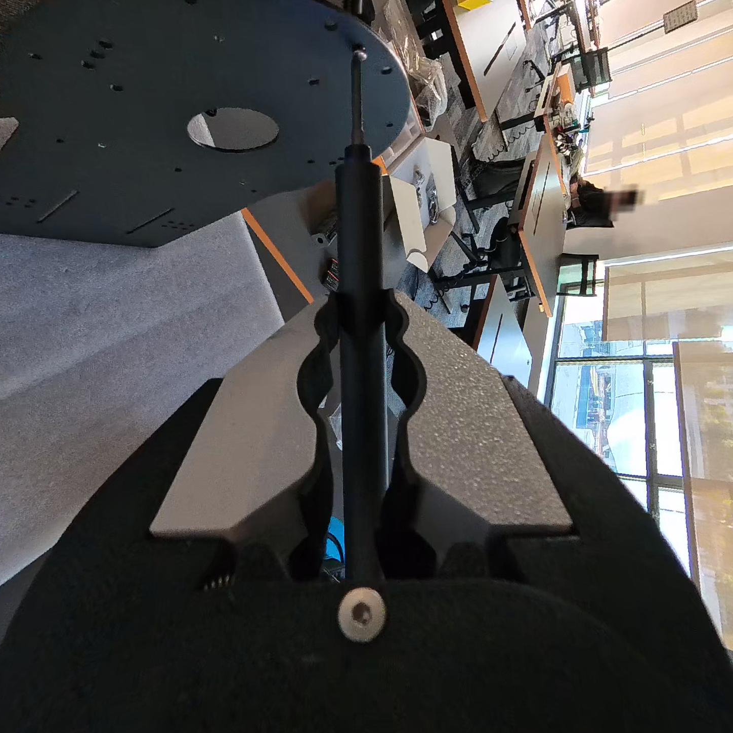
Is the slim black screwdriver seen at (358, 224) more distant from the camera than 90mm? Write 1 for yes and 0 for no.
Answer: 1
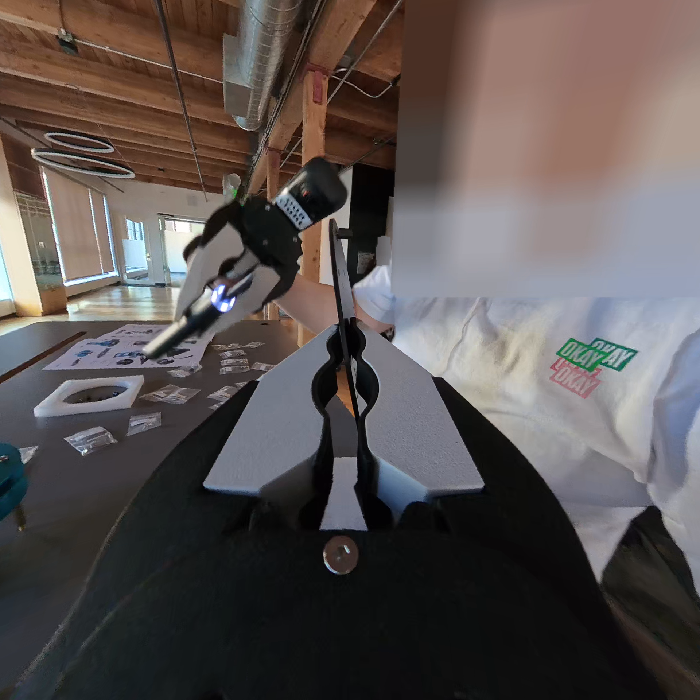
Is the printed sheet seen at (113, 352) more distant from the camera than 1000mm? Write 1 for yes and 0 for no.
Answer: 0
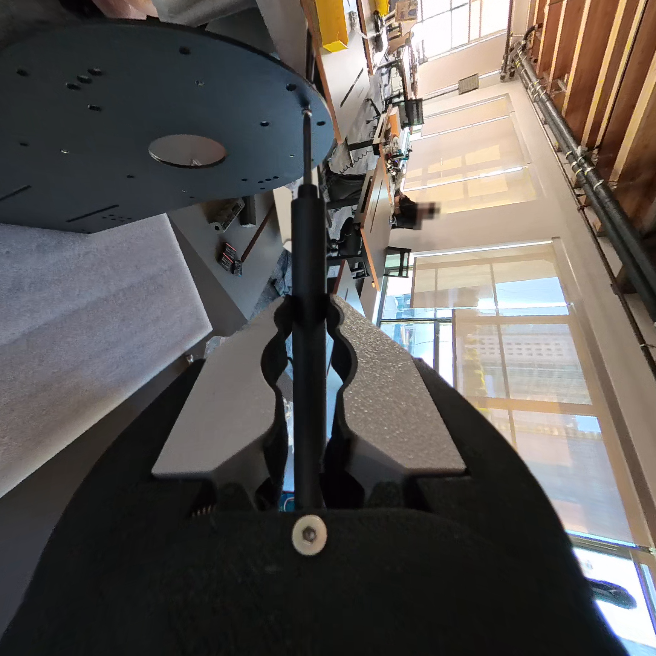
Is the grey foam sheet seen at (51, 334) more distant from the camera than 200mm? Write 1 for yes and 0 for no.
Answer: 1
